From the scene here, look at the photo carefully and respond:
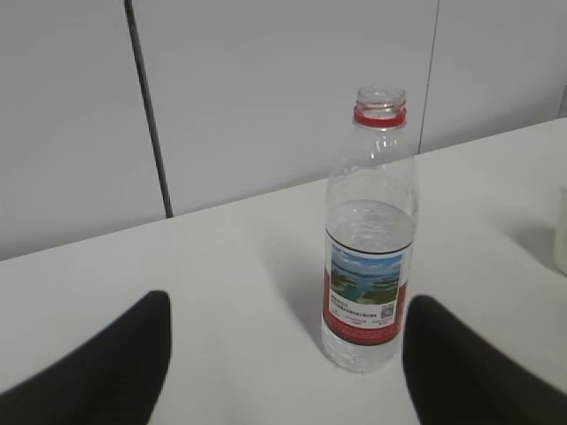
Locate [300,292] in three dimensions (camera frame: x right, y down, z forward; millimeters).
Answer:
(17, 93, 426)

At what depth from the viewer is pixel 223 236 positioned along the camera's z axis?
20.22 inches

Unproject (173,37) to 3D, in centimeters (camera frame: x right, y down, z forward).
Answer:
(-11.7, -17.0, 46.3)

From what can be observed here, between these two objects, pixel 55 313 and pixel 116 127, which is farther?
pixel 116 127

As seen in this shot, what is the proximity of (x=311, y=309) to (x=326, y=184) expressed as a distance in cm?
24.6

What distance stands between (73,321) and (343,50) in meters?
0.43

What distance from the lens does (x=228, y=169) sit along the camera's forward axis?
57.0 centimetres

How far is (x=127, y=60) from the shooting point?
1.497 feet

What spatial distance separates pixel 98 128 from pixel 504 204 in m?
0.49

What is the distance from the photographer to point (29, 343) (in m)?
0.38

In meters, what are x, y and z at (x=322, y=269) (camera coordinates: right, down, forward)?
(0.040, 0.075, 0.455)

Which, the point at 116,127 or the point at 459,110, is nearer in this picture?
the point at 116,127

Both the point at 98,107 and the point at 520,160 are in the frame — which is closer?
the point at 98,107

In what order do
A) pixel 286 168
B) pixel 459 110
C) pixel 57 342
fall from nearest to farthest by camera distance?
pixel 57 342
pixel 286 168
pixel 459 110

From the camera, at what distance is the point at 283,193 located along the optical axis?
0.60 m

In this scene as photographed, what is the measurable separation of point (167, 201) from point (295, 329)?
261 mm

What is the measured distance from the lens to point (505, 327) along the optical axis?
0.38 m

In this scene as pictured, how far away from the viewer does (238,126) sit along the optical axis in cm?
54.7

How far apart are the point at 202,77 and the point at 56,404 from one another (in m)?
0.47

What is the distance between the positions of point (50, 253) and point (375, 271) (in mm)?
388

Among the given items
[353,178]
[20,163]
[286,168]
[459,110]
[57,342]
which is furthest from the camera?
[459,110]

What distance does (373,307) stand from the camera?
11.93 inches

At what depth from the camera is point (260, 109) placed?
1.797ft
